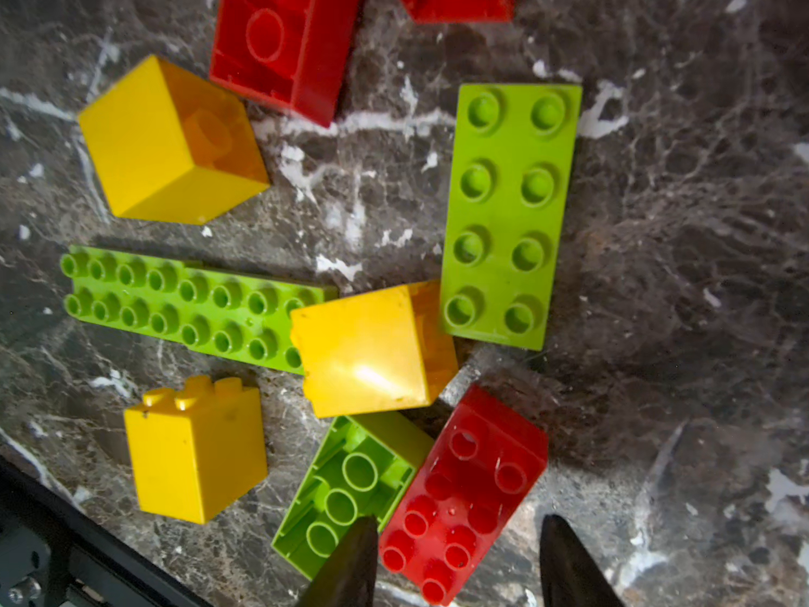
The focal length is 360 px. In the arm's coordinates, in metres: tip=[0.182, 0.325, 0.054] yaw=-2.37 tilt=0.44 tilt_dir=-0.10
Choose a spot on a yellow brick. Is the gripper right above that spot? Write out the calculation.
Yellow brick: at (375, 348)
Spot straight below the gripper: (472, 487)
Error right in the image ≈ -0.025 m
Error up in the image ≈ 0.044 m
Image right, in the arm's axes = (cos(yaw), sin(yaw)) = (cos(-2.37), sin(-2.37)) = (-0.717, -0.697)
Image up, in the arm's axes = (-sin(yaw), cos(yaw)) = (0.697, -0.717)
Move = error right × image right + error up × image up = -0.025 × (-0.717, -0.697) + 0.044 × (0.697, -0.717) = (0.049, -0.014) m
Goal = tip + move = (0.182, 0.325) + (0.049, -0.014) = (0.231, 0.311) m
Distance to move = √(0.049² + (-0.014)²) = 0.051 m
Lined up (within 0.02 m)? 0.051 ≥ 0.02, so no
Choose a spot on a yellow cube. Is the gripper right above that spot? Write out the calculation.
Yellow cube: at (169, 135)
Spot straight below the gripper: (472, 487)
Error right in the image ≈ -0.089 m
Error up in the image ≈ 0.102 m
Image right, in the arm's axes = (cos(yaw), sin(yaw)) = (cos(-2.37), sin(-2.37)) = (-0.717, -0.697)
Image up, in the arm's axes = (-sin(yaw), cos(yaw)) = (0.697, -0.717)
Move = error right × image right + error up × image up = -0.089 × (-0.717, -0.697) + 0.102 × (0.697, -0.717) = (0.135, -0.011) m
Goal = tip + move = (0.182, 0.325) + (0.135, -0.011) = (0.317, 0.314) m
Distance to move = √(0.135² + (-0.011)²) = 0.135 m
Lined up (within 0.02 m)? 0.135 ≥ 0.02, so no
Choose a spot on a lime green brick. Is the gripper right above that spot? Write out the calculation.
Lime green brick: at (516, 122)
Spot straight below the gripper: (472, 487)
Error right in the image ≈ 0.012 m
Error up in the image ≈ 0.100 m
Image right, in the arm's axes = (cos(yaw), sin(yaw)) = (cos(-2.37), sin(-2.37)) = (-0.717, -0.697)
Image up, in the arm's axes = (-sin(yaw), cos(yaw)) = (0.697, -0.717)
Move = error right × image right + error up × image up = 0.012 × (-0.717, -0.697) + 0.100 × (0.697, -0.717) = (0.061, -0.080) m
Goal = tip + move = (0.182, 0.325) + (0.061, -0.080) = (0.243, 0.245) m
Distance to move = √(0.061² + (-0.080)²) = 0.101 m
Lined up (within 0.02 m)? 0.101 ≥ 0.02, so no
